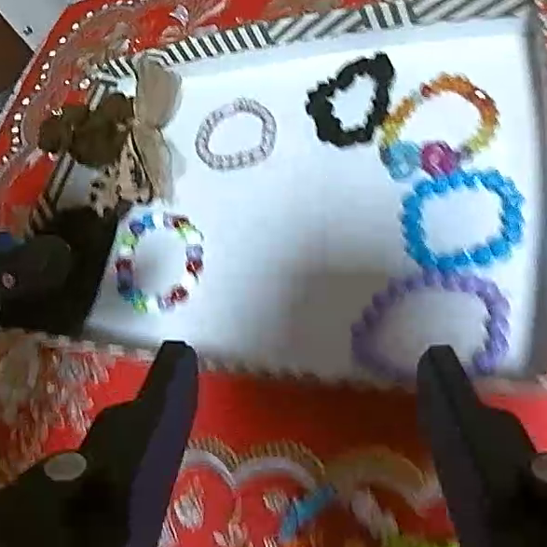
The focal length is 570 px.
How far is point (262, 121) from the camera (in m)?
0.38
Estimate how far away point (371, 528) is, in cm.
22.0
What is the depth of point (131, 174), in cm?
35.9
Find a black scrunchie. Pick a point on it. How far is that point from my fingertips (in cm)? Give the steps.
Where the fingertips would meet: pixel (306, 367), depth: about 12.9 cm
Black scrunchie: pixel (376, 67), depth: about 35.0 cm
Ahead = object depth - fingertip depth = 35.0 - 12.9 = 22.1 cm
Right of the fingertips: about 4.6 cm
Down from the fingertips: about -12.6 cm
Total distance = sqrt(ahead^2 + right^2 + down^2) = sqrt(22.1^2 + 4.6^2 + (-12.6)^2) = 25.9 cm
